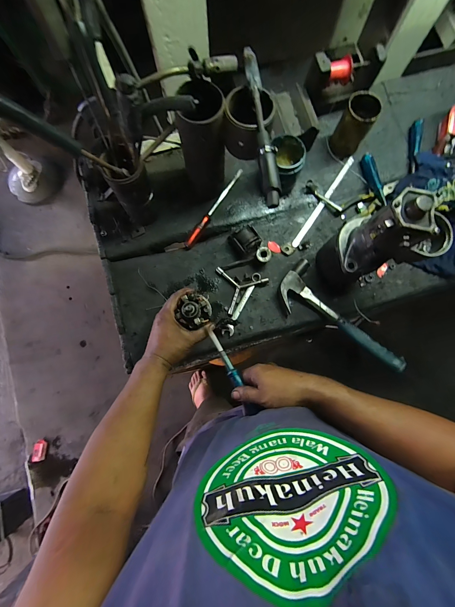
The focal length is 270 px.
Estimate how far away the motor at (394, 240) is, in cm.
52.1
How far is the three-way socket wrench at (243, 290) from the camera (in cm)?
64.8
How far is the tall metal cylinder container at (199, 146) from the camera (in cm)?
57.6
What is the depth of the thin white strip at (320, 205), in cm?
67.9
